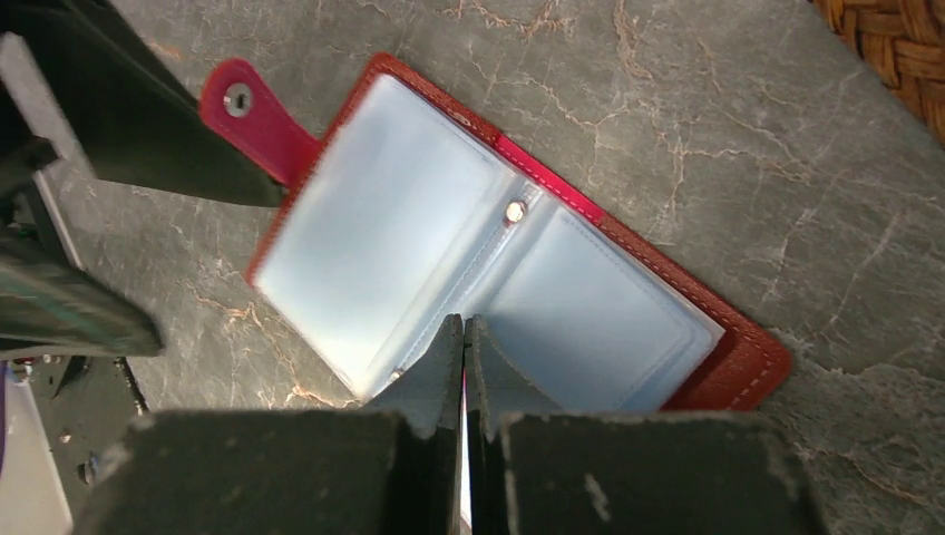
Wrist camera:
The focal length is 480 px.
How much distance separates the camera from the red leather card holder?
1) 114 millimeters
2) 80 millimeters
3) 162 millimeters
1) 114 millimeters
